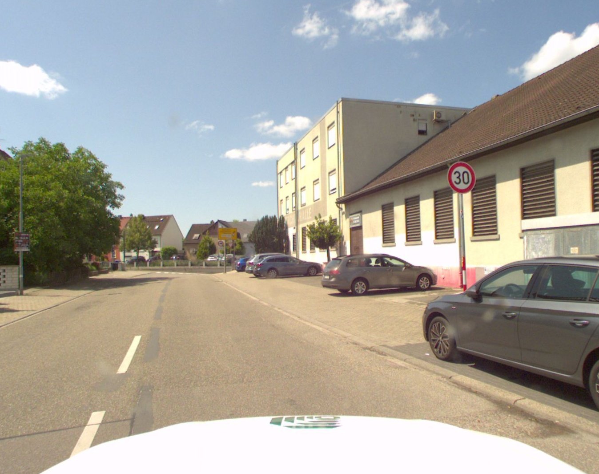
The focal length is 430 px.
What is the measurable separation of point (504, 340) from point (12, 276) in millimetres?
21861

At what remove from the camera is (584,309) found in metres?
4.06

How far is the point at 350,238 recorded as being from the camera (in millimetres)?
27370

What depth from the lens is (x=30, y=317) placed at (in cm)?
1287

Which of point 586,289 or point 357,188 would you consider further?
point 357,188

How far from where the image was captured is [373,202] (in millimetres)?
24063

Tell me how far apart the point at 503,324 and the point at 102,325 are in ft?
29.2

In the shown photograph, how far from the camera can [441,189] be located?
18.1 metres

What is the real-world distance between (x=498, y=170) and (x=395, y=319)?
26.3 ft

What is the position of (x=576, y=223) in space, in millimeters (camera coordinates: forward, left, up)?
(9365, -6009, 286)

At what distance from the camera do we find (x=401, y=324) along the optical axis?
920 cm

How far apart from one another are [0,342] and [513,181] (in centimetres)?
1466

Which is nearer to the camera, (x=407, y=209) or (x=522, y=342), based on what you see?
(x=522, y=342)

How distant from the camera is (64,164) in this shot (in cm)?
2604

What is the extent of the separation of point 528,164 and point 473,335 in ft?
33.0

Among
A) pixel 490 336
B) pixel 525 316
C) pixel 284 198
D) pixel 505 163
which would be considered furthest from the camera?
pixel 284 198

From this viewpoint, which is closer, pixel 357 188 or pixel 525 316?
pixel 525 316

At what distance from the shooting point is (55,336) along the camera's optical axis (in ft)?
29.8

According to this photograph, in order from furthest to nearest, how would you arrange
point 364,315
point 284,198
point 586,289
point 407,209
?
point 284,198 > point 407,209 > point 364,315 > point 586,289

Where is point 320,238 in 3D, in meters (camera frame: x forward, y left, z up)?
(28.01, -1.36, -0.15)

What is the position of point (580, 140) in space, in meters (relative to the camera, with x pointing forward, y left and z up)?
(11.80, -7.62, 2.56)

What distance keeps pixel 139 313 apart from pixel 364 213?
627 inches

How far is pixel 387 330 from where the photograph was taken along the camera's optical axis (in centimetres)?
853
